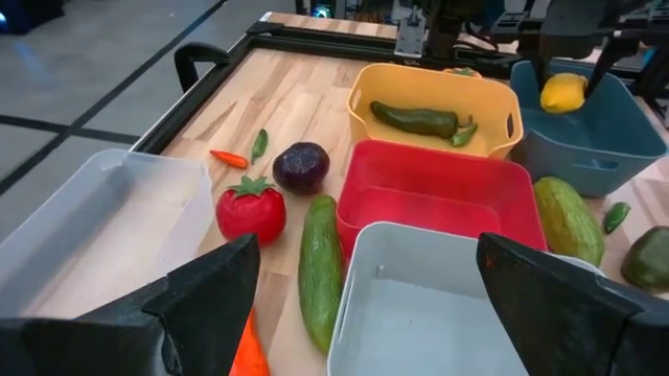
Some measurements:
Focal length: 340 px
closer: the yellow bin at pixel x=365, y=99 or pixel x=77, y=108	yellow bin at pixel x=365, y=99
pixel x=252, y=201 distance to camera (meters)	0.318
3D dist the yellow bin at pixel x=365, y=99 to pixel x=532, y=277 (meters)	0.453
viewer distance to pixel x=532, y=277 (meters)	0.081
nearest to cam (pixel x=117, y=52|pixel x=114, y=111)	pixel x=114, y=111
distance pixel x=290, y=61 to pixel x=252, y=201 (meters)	0.418
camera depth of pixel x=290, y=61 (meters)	0.645
